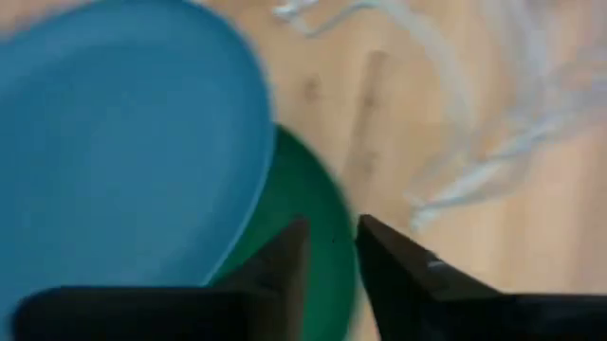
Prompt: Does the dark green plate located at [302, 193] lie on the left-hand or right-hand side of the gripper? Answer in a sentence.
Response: In the photo, the dark green plate located at [302, 193] is found to the left of the gripper.

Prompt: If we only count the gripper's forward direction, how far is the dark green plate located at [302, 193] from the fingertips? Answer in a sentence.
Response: In the pointing direction, the distance still to close between the jaws and the dark green plate located at [302, 193] is 16.0 centimetres.

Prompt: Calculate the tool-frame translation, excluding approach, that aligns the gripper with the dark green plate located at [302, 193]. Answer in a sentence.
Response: The sideways and vertical offset from the gripper's axis to the dark green plate located at [302, 193] is 1.5 centimetres left and 6.2 centimetres down.

